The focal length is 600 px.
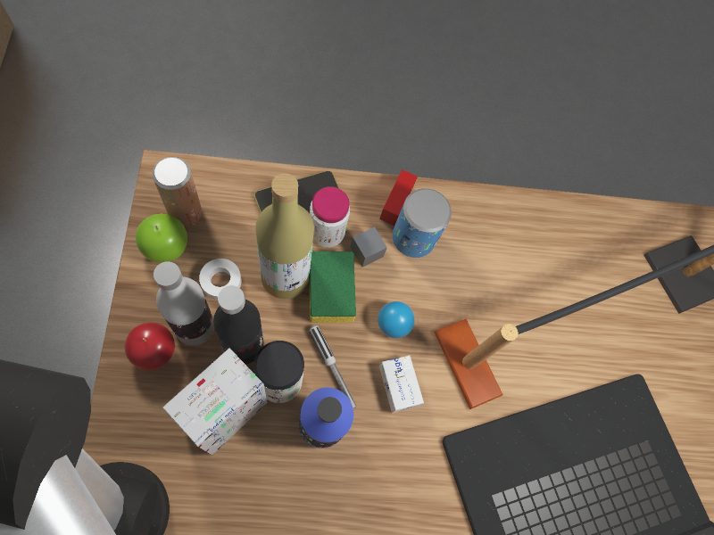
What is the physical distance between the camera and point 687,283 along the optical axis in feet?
3.333

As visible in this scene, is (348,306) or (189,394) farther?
(348,306)

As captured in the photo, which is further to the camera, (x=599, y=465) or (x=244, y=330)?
(x=599, y=465)

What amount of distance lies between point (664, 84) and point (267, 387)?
184.9 cm

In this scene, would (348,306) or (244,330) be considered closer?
(244,330)

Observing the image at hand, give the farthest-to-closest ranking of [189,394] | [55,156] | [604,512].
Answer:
1. [55,156]
2. [604,512]
3. [189,394]

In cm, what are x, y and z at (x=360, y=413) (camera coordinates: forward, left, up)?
(89.2, -0.5, -21.7)

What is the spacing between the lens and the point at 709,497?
906mm

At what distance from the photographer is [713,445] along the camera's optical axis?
935mm

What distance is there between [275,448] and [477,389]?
0.314 metres

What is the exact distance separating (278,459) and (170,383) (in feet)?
0.629

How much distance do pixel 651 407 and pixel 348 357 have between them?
0.478 m

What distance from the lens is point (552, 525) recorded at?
2.799ft

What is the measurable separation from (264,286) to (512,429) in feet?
1.425

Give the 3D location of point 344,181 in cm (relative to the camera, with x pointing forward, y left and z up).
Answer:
(103.0, 2.1, 14.8)

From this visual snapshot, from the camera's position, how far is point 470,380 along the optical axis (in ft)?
2.998

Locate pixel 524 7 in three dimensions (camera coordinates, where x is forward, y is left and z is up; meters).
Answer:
(2.060, -0.575, 0.893)

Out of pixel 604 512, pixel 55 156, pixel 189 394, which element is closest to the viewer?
pixel 189 394

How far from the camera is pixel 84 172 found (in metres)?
1.658

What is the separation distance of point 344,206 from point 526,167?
3.596 feet

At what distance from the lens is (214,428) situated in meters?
0.711

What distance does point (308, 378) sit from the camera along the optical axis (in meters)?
0.902

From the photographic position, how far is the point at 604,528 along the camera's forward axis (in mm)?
860
